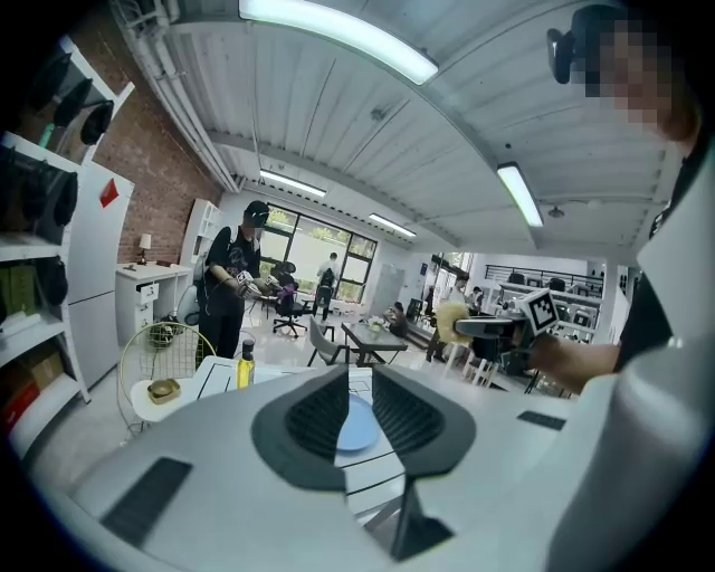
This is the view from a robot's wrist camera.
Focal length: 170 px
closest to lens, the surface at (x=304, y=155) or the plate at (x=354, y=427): The plate at (x=354, y=427)
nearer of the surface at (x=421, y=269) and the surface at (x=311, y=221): The surface at (x=311, y=221)
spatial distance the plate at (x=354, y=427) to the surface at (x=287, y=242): 471cm
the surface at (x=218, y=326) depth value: 100cm
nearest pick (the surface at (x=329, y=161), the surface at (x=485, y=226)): The surface at (x=329, y=161)
